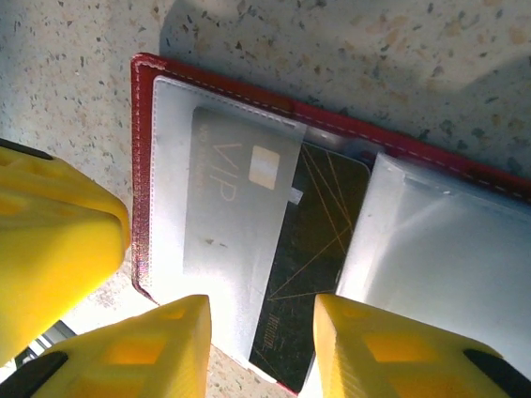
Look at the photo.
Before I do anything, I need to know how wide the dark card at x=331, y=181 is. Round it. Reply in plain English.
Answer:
Side to side, the width of the dark card at x=331, y=181 is about 0.02 m.
